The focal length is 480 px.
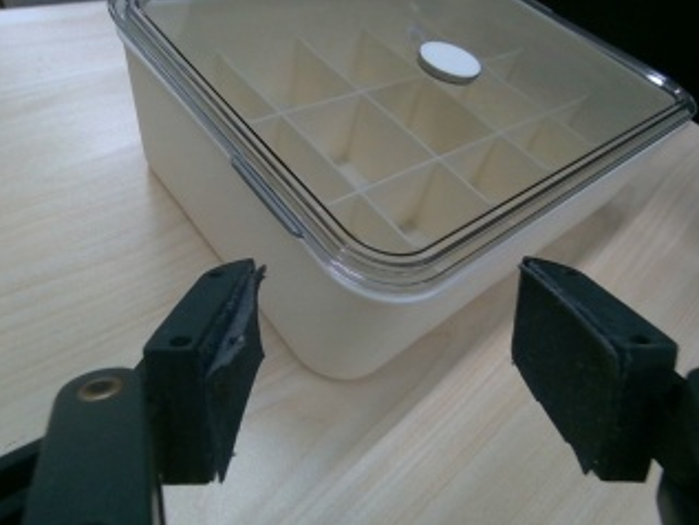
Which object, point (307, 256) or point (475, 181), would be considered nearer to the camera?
point (307, 256)

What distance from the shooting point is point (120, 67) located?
1.034 ft

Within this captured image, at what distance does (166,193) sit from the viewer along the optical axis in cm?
25.7

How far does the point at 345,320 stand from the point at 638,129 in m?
0.196

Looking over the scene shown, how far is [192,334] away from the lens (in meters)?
0.072

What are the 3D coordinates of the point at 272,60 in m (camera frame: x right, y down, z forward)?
(-0.048, -0.126, 0.296)

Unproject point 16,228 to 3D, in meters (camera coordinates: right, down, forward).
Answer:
(-0.157, -0.016, 0.222)

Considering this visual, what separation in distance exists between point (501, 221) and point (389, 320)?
2.28 inches

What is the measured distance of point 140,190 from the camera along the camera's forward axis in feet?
0.835

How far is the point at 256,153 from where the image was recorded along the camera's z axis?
0.552 feet

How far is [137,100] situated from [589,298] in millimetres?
222

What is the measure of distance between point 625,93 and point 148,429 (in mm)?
364

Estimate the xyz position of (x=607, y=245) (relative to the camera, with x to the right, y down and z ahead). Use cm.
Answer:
(17.5, -1.1, 32.6)

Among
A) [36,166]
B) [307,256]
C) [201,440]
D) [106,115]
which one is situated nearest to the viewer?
[201,440]

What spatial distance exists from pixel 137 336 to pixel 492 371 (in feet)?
0.550

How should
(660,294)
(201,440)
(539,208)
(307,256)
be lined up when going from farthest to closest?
(660,294) > (539,208) > (307,256) > (201,440)

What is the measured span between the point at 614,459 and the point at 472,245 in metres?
0.103

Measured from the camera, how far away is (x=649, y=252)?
0.333m

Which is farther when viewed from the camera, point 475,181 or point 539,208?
point 475,181

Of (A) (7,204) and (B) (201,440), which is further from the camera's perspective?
(A) (7,204)

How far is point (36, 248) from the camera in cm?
21.8

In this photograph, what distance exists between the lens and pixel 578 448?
0.079 meters

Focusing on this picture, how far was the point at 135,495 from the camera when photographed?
4.9 centimetres
